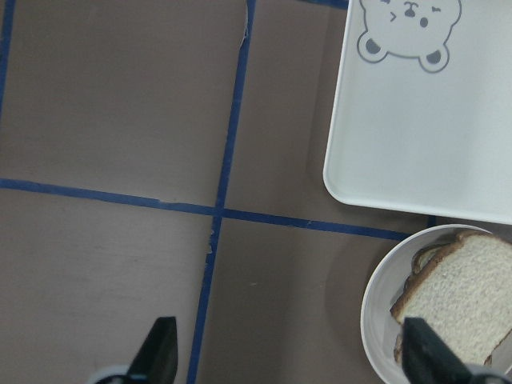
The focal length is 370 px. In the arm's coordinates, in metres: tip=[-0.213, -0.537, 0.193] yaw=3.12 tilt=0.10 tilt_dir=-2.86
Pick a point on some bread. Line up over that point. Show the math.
Bread: at (461, 290)
Where the gripper would land: (252, 238)
Gap right in the picture ≈ 0.194 m
Gap up in the picture ≈ -0.050 m
Picture right, in the arm's axes = (cos(yaw), sin(yaw)) = (cos(3.12), sin(3.12)) = (-1.000, 0.022)
Picture up, in the arm's axes = (-sin(yaw), cos(yaw)) = (-0.022, -1.000)
Move = gap right · picture right + gap up · picture up = 0.194 · (-1.000, 0.022) + (-0.050) · (-0.022, -1.000) = (-0.193, 0.054) m
Goal = tip + move = (-0.213, -0.537) + (-0.193, 0.054) = (-0.406, -0.483) m
Length of the move = √((-0.193)² + 0.054²) = 0.200 m
Lined up before the move (within 0.02 m)? 0.200 ≥ 0.02, so no
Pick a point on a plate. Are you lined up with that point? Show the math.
Plate: at (420, 143)
Where the gripper would land: (252, 238)
Gap right in the picture ≈ 0.165 m
Gap up in the picture ≈ 0.089 m
Picture right, in the arm's axes = (cos(yaw), sin(yaw)) = (cos(3.12), sin(3.12)) = (-1.000, 0.022)
Picture up, in the arm's axes = (-sin(yaw), cos(yaw)) = (-0.022, -1.000)
Move = gap right · picture right + gap up · picture up = 0.165 · (-1.000, 0.022) + 0.089 · (-0.022, -1.000) = (-0.167, -0.085) m
Goal = tip + move = (-0.213, -0.537) + (-0.167, -0.085) = (-0.380, -0.622) m
Length of the move = √((-0.167)² + (-0.085)²) = 0.187 m
Lined up (within 0.02 m)? 0.187 ≥ 0.02, so no
